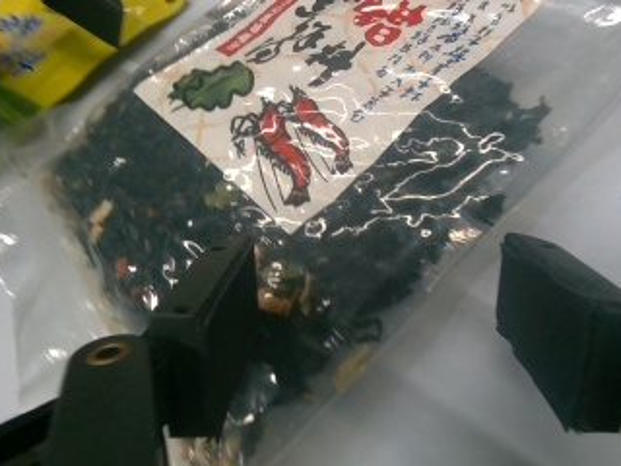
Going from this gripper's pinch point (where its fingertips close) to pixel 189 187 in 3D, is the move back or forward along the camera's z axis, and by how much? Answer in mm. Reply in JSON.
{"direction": "forward", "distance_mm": 39}

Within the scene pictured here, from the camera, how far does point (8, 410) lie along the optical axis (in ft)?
0.50

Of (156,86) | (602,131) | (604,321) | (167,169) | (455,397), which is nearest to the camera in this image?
(604,321)

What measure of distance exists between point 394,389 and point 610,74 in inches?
4.89

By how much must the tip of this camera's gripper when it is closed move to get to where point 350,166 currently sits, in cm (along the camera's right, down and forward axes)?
(-0.4, -2.8, 2.6)

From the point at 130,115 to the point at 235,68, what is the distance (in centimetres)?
4.6

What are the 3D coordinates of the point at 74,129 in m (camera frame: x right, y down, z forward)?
(-0.111, -0.049, 0.208)

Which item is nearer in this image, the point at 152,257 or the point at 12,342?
the point at 152,257

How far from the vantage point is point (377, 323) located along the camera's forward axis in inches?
4.68

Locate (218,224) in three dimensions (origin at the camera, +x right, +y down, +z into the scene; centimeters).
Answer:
(-2.7, -0.3, 12.7)

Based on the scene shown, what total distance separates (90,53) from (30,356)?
0.521 ft

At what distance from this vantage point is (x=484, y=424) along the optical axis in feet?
0.33

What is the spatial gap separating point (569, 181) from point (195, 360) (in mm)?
116

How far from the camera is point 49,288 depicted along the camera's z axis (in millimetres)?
171

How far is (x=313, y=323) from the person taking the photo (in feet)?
0.33

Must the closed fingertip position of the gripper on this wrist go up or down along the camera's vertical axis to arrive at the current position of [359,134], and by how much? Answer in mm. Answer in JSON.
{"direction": "up", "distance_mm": 40}

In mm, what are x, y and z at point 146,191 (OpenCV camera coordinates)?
(-58, -15, 155)

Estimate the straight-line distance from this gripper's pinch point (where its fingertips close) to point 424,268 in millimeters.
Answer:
18

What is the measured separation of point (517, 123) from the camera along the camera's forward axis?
132 millimetres

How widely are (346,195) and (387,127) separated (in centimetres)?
3.1

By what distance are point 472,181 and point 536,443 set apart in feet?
0.24

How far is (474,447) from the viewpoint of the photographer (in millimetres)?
99

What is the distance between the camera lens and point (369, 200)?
12.3 cm

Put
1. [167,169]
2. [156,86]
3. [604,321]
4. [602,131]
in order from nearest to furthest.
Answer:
1. [604,321]
2. [602,131]
3. [167,169]
4. [156,86]

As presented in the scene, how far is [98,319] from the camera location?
0.15 metres

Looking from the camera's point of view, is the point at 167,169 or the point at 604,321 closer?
the point at 604,321

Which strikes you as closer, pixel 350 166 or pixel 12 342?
pixel 350 166
